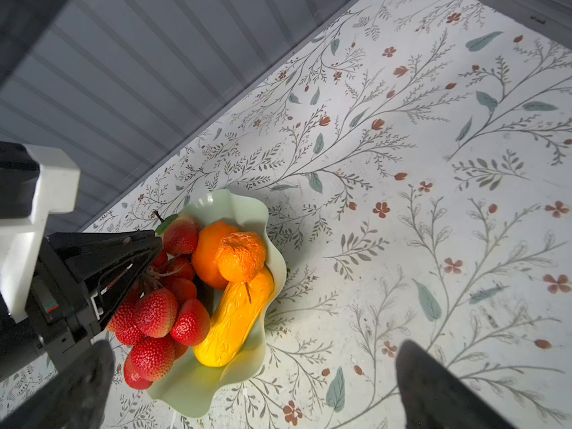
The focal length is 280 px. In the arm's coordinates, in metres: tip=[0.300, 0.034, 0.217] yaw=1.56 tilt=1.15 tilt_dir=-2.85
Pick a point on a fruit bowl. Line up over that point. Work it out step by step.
Fruit bowl: at (203, 395)
Where the gripper would land: (392, 380)
Error right in the picture ≈ -0.160 m
Error up in the picture ≈ -0.008 m
Picture right, in the arm's axes = (cos(yaw), sin(yaw)) = (cos(1.56), sin(1.56)) = (0.011, 1.000)
Picture up, in the arm's axes = (-sin(yaw), cos(yaw)) = (-1.000, 0.011)
Move = error right × picture right + error up × picture up = -0.160 × (0.011, 1.000) + (-0.008) × (-1.000, 0.011) = (0.006, -0.160) m
New position = tip + move = (0.300, 0.034) + (0.006, -0.160) = (0.306, -0.126) m
Length of the move = √(0.006² + (-0.160)²) = 0.160 m
Already lined up (within 0.02 m)? 0.160 ≥ 0.02, so no
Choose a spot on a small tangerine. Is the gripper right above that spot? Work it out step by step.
Small tangerine: at (242, 254)
Where the gripper would land: (392, 380)
Error right in the picture ≈ -0.094 m
Error up in the picture ≈ 0.098 m
Picture right, in the arm's axes = (cos(yaw), sin(yaw)) = (cos(1.56), sin(1.56)) = (0.011, 1.000)
Picture up, in the arm's axes = (-sin(yaw), cos(yaw)) = (-1.000, 0.011)
Move = error right × picture right + error up × picture up = -0.094 × (0.011, 1.000) + 0.098 × (-1.000, 0.011) = (-0.099, -0.093) m
New position = tip + move = (0.300, 0.034) + (-0.099, -0.093) = (0.201, -0.059) m
Length of the move = √((-0.099)² + (-0.093)²) = 0.136 m
Lined up (within 0.02 m)? 0.136 ≥ 0.02, so no
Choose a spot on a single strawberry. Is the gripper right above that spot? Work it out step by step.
Single strawberry: at (181, 234)
Where the gripper would land: (392, 380)
Error right in the picture ≈ -0.178 m
Error up in the picture ≈ 0.139 m
Picture right, in the arm's axes = (cos(yaw), sin(yaw)) = (cos(1.56), sin(1.56)) = (0.011, 1.000)
Picture up, in the arm's axes = (-sin(yaw), cos(yaw)) = (-1.000, 0.011)
Move = error right × picture right + error up × picture up = -0.178 × (0.011, 1.000) + 0.139 × (-1.000, 0.011) = (-0.141, -0.176) m
New position = tip + move = (0.300, 0.034) + (-0.141, -0.176) = (0.159, -0.142) m
Length of the move = √((-0.141)² + (-0.176)²) = 0.226 m
Lined up (within 0.02 m)? 0.226 ≥ 0.02, so no
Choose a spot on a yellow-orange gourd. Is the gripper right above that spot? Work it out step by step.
Yellow-orange gourd: at (235, 324)
Where the gripper would land: (392, 380)
Error right in the picture ≈ -0.133 m
Error up in the picture ≈ 0.050 m
Picture right, in the arm's axes = (cos(yaw), sin(yaw)) = (cos(1.56), sin(1.56)) = (0.011, 1.000)
Picture up, in the arm's axes = (-sin(yaw), cos(yaw)) = (-1.000, 0.011)
Move = error right × picture right + error up × picture up = -0.133 × (0.011, 1.000) + 0.050 × (-1.000, 0.011) = (-0.051, -0.132) m
New position = tip + move = (0.300, 0.034) + (-0.051, -0.132) = (0.249, -0.098) m
Length of the move = √((-0.051)² + (-0.132)²) = 0.142 m
Lined up (within 0.02 m)? 0.142 ≥ 0.02, so no
